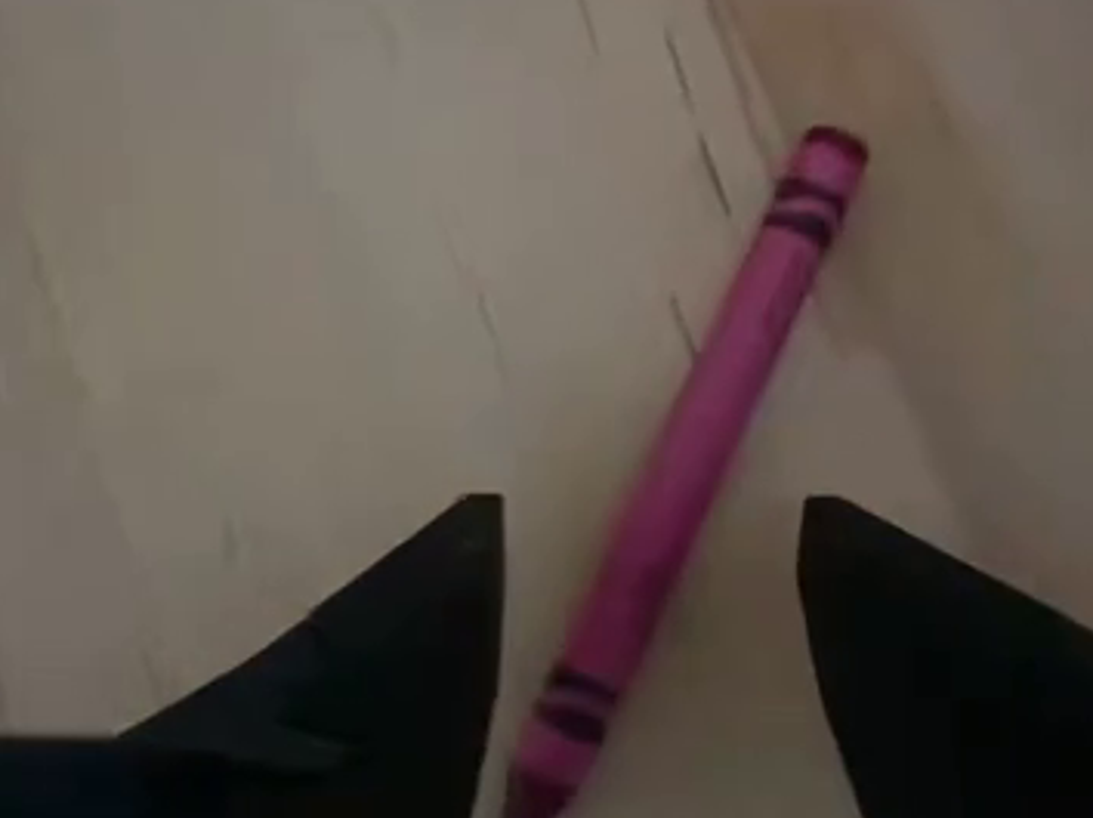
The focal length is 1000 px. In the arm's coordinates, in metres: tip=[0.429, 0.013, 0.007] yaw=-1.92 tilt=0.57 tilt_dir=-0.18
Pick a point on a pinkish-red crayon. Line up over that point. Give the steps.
Pinkish-red crayon: at (705, 424)
Going straight down, the gripper lands at: (664, 548)
Error right in the picture ~ 0.005 m
Error up in the picture ~ 0.013 m
Picture right, in the arm's axes = (cos(yaw), sin(yaw)) = (cos(-1.92), sin(-1.92)) = (-0.342, -0.940)
Picture up, in the arm's axes = (-sin(yaw), cos(yaw)) = (0.940, -0.342)
Move = error right * picture right + error up * picture up = 0.005 * (-0.342, -0.940) + 0.013 * (0.940, -0.342) = (0.011, -0.009) m
Goal = tip + move = (0.429, 0.013) + (0.011, -0.009) = (0.440, 0.004) m
Length of the move = sqrt(0.011**2 + (-0.009)**2) = 0.014 m
Lined up already (within 0.02 m)? 0.014 < 0.02, so yes
